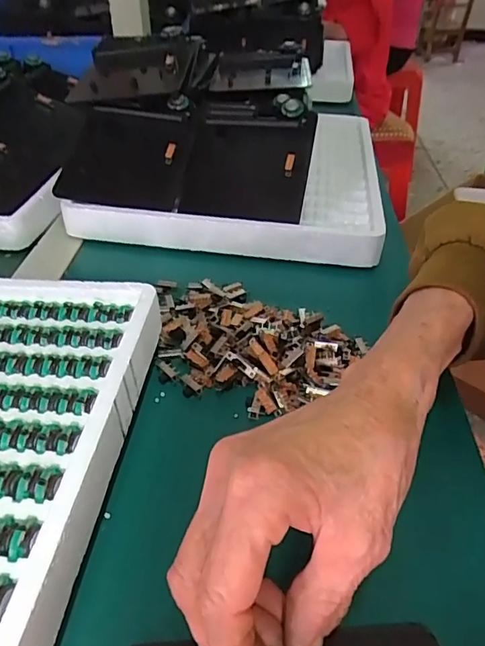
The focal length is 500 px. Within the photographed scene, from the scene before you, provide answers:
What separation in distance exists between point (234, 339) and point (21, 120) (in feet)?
1.349

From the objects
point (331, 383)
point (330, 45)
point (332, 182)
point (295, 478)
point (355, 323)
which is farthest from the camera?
point (330, 45)

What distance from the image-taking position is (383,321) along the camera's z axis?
45.3 centimetres

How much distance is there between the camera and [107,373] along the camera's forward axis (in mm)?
281

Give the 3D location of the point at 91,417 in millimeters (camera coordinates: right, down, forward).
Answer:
(-77, 48, 256)

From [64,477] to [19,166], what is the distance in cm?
38.1

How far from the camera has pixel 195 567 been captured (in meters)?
0.182

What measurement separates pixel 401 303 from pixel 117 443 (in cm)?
17.6

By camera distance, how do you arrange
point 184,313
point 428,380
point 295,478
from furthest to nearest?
point 184,313 > point 428,380 > point 295,478

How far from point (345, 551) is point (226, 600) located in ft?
0.152

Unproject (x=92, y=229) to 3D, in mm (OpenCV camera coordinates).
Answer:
(-134, -84, 445)

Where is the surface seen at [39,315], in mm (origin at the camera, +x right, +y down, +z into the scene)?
(-132, -5, 326)

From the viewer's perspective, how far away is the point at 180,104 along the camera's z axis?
480 mm

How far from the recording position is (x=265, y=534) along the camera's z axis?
0.166m

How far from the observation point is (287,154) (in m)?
0.452

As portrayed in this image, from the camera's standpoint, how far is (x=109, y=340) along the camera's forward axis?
11.93 inches

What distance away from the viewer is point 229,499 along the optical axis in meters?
0.170

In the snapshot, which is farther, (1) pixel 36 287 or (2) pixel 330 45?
(2) pixel 330 45

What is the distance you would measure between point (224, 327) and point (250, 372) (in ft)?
0.150

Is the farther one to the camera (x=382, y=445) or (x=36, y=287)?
(x=36, y=287)

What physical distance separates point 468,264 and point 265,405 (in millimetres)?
142

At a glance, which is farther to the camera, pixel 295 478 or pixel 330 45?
pixel 330 45

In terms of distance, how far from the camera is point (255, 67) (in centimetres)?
60.2
